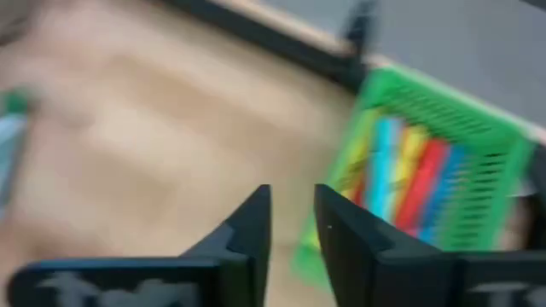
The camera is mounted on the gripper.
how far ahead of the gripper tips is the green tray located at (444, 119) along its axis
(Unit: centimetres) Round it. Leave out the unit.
11
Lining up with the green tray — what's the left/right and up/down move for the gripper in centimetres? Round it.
right 12 / up 1
